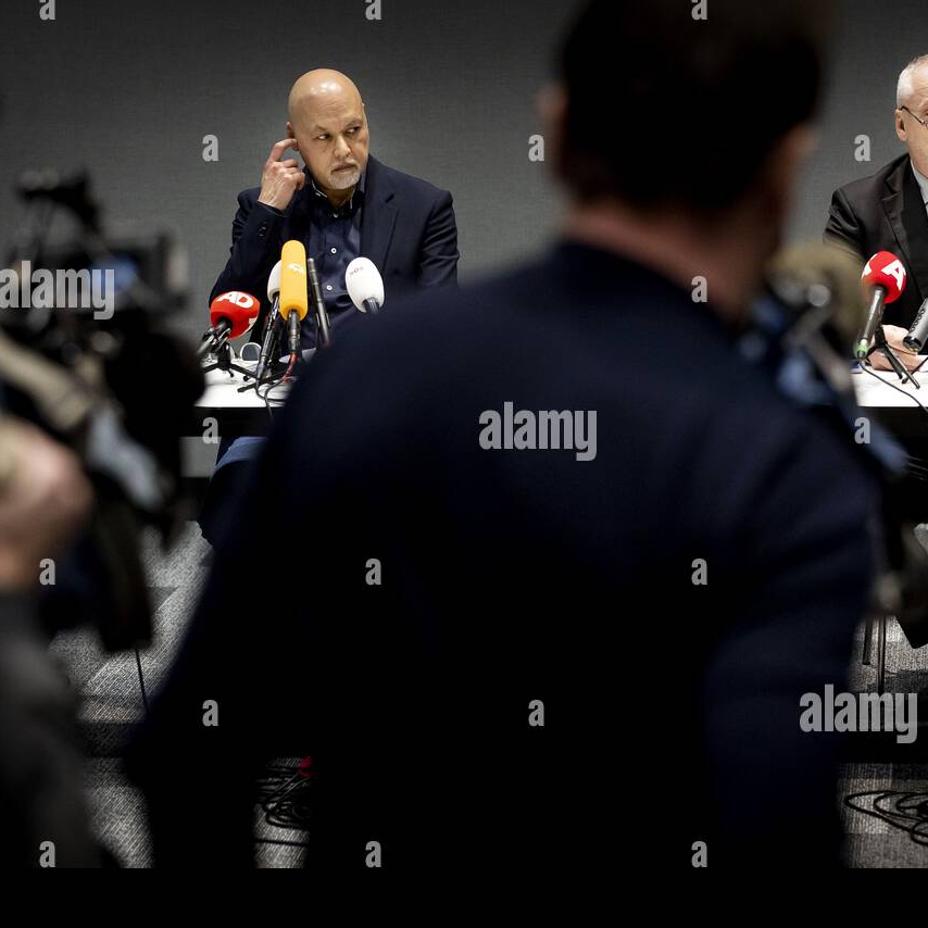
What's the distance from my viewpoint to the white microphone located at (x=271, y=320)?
~12.7ft
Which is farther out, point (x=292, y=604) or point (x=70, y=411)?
point (x=70, y=411)
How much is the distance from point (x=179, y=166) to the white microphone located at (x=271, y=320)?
~5.7ft
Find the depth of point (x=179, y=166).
~17.9ft
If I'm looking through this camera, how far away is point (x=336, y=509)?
~6.4ft
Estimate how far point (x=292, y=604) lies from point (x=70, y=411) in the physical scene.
~1.5ft
